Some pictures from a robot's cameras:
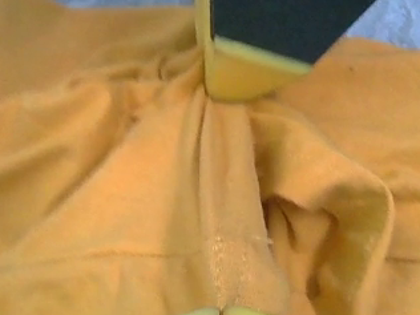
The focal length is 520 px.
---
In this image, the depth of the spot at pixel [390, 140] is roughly 20.4 centimeters.
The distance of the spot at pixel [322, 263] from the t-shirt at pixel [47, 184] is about 9.7 centimeters.
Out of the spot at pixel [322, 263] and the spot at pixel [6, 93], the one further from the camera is the spot at pixel [6, 93].
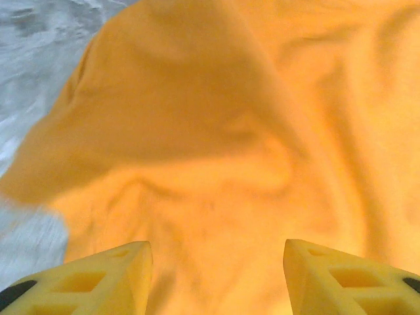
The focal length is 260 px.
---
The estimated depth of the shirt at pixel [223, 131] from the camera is 14.1 centimeters.
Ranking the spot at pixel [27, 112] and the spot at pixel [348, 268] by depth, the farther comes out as the spot at pixel [27, 112].
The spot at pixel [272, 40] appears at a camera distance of 13.8 centimeters.
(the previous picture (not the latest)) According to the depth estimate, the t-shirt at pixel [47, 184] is 17.8 centimeters from the camera.
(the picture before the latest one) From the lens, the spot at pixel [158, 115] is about 17.5 centimeters away.
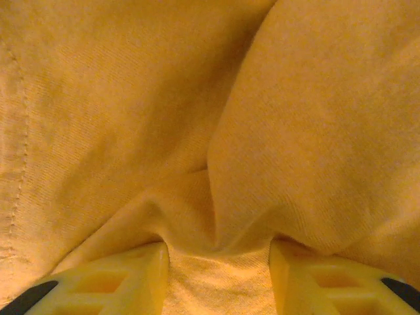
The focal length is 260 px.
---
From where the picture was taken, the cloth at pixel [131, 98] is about 7.2 centimeters away.
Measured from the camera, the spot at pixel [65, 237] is 8.4 centimeters away.
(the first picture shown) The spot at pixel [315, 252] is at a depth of 17.9 centimeters.
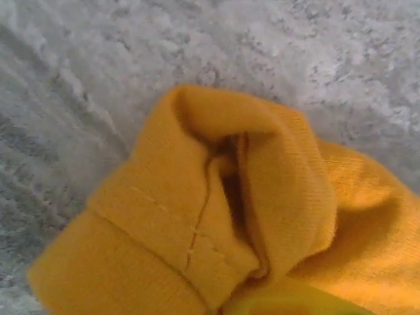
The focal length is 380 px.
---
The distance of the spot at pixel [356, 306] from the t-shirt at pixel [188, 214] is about 3.5 centimeters.
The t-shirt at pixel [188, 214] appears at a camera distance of 5.8 centimeters.
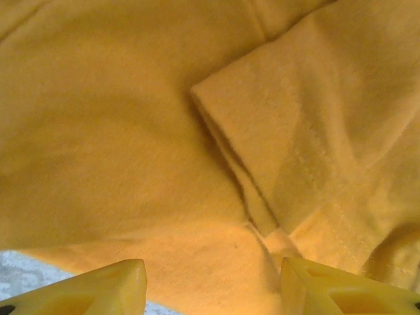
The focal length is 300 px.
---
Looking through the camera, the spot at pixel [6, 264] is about 10.3 centimeters away.
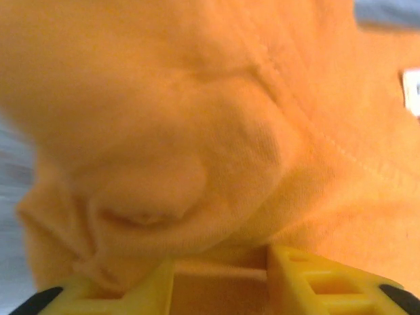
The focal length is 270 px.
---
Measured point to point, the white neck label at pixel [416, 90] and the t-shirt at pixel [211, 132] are 9.4 centimeters apart.
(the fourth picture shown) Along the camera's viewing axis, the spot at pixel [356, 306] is 6.7 centimeters out.
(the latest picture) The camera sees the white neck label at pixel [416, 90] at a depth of 11.0 centimeters.
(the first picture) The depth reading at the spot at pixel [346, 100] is 21.6 centimeters.
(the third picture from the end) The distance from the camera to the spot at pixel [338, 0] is 7.0 centimeters.
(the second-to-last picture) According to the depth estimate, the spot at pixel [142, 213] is 8.8 centimeters from the camera.
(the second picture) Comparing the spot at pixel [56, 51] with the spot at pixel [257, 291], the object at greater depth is the spot at pixel [257, 291].
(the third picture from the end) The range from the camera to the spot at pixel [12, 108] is 6.4 centimeters.
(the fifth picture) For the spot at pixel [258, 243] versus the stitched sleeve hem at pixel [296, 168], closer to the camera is the stitched sleeve hem at pixel [296, 168].
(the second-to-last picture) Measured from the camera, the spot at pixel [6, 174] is 8.2 centimeters away.
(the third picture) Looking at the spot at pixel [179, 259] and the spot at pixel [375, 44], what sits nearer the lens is the spot at pixel [375, 44].
